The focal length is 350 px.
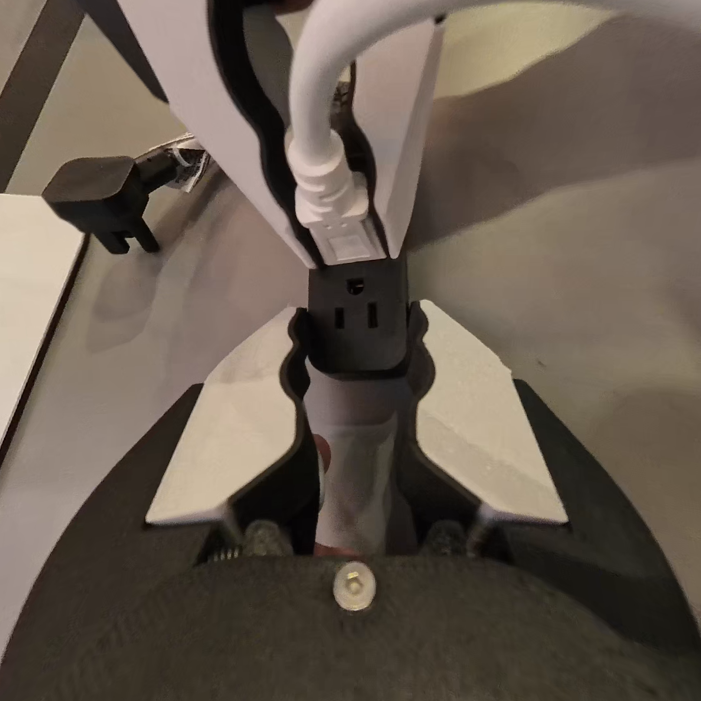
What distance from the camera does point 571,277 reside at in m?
0.14

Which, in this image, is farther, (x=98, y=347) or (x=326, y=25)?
(x=98, y=347)

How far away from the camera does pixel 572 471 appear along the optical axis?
0.07m

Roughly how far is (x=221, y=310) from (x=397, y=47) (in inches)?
5.16

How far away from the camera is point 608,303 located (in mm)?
135

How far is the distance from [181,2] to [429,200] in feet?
0.37

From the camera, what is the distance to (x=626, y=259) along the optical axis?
0.14 metres

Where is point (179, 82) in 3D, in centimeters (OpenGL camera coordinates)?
(-4.3, 6.9, -8.9)

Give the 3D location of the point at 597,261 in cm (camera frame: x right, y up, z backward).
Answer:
(10.1, 3.7, -13.9)

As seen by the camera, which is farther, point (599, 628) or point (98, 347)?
point (98, 347)

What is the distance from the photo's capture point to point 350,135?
0.13 meters

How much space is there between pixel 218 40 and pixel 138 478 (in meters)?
0.10

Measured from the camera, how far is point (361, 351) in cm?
12.8

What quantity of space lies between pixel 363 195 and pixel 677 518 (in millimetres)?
147

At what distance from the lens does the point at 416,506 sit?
0.244 ft

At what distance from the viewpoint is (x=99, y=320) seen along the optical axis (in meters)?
0.19

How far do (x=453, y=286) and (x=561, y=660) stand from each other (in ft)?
0.42

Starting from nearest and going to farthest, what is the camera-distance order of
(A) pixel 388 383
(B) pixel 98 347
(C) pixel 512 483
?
(C) pixel 512 483
(A) pixel 388 383
(B) pixel 98 347

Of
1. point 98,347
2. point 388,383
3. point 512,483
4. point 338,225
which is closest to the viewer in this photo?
point 512,483

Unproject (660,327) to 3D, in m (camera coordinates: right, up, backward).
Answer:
(0.117, 0.009, -0.129)

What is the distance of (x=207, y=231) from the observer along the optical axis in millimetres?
186

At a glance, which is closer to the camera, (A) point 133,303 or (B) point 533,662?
(B) point 533,662
